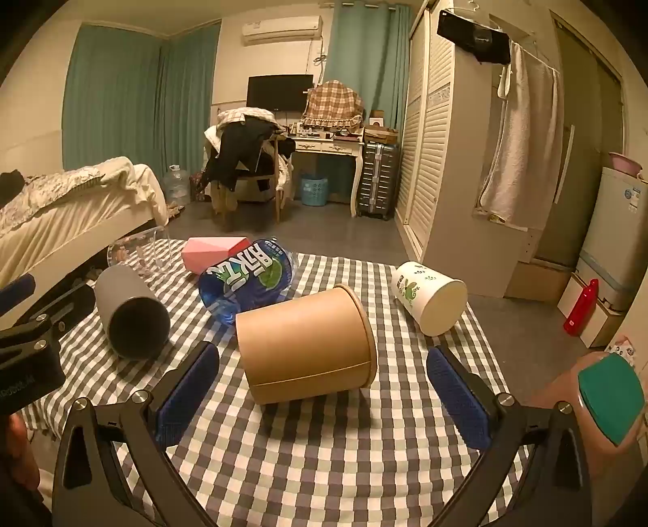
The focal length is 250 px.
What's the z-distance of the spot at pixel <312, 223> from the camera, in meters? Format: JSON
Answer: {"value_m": 2.052}
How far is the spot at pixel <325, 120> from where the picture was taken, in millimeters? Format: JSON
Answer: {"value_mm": 2092}
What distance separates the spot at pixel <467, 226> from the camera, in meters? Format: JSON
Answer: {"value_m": 1.082}
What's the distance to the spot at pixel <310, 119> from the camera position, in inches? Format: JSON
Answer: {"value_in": 83.0}
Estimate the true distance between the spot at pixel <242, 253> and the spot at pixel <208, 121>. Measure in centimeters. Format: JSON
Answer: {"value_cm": 318.3}
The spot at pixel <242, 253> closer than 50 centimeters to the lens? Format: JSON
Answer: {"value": true}
